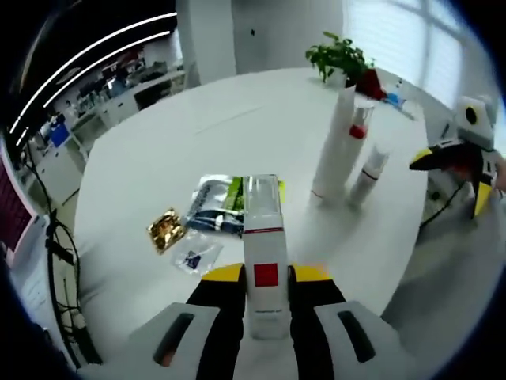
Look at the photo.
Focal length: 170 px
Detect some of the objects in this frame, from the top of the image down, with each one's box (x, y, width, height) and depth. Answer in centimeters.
white tube: [312, 86, 43, 114]; 22.2 cm
gold foil packet: [147, 208, 40, 46]; 24.9 cm
clear plastic packet: [171, 230, 52, 46]; 22.3 cm

